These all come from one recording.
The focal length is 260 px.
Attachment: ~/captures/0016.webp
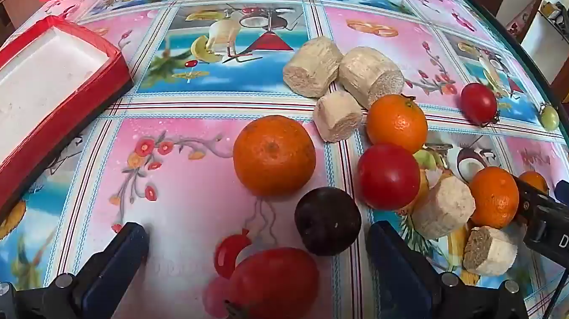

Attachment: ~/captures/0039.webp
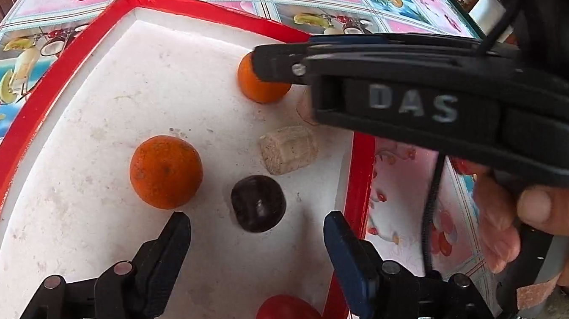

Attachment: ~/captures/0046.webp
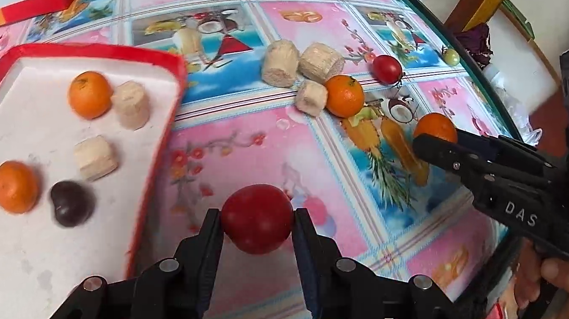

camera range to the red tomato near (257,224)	4 inches
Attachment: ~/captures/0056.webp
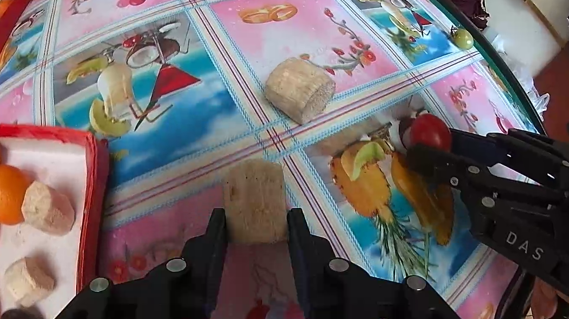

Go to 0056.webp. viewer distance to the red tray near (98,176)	4 inches
